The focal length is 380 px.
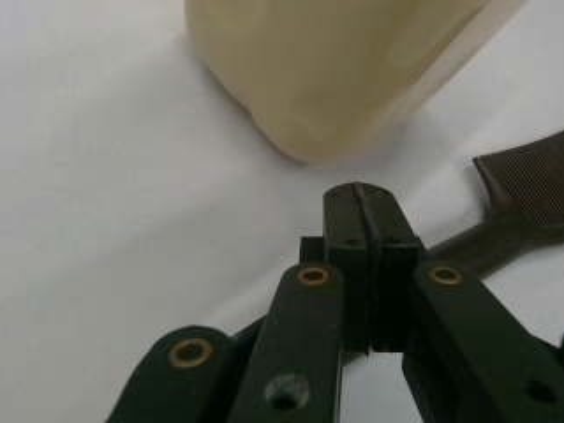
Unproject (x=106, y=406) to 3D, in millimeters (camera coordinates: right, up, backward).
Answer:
(-45, -51, -103)

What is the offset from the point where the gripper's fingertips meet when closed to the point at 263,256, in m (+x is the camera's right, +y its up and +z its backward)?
(-0.026, -0.013, -0.017)

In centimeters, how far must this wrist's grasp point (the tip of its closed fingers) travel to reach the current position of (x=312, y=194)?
3.3

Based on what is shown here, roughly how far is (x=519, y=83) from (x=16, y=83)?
0.229m

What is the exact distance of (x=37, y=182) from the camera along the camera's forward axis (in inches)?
4.73

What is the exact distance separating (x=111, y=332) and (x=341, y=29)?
9.9cm

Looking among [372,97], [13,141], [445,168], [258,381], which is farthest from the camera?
[445,168]

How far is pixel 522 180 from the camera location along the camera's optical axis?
0.165 m

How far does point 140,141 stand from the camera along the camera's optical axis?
133 millimetres

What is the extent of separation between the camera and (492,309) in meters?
0.061

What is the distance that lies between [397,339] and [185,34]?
0.137 metres

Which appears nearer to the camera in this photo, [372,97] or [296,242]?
[372,97]

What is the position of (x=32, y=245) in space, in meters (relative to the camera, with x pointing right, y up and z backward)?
(-0.070, -0.010, -0.113)

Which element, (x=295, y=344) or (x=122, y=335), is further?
(x=122, y=335)

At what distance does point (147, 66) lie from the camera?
0.144 meters

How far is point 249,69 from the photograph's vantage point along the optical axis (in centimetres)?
11.7

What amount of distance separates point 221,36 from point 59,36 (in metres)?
0.063

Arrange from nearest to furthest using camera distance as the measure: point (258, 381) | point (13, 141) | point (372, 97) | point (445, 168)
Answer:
1. point (258, 381)
2. point (372, 97)
3. point (13, 141)
4. point (445, 168)

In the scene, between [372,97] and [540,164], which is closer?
[372,97]

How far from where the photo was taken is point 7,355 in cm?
10.2

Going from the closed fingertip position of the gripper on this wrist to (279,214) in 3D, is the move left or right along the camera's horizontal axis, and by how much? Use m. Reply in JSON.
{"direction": "left", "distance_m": 0.020}

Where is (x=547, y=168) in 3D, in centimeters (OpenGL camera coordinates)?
(12.9, 2.1, -17.5)

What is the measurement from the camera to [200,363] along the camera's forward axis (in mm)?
57

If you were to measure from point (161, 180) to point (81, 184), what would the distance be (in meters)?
0.023

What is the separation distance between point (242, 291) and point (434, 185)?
3.62 inches

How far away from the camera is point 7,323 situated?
4.13 inches

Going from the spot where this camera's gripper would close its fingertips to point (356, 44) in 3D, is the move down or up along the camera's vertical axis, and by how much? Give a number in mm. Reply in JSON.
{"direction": "up", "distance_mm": 40}
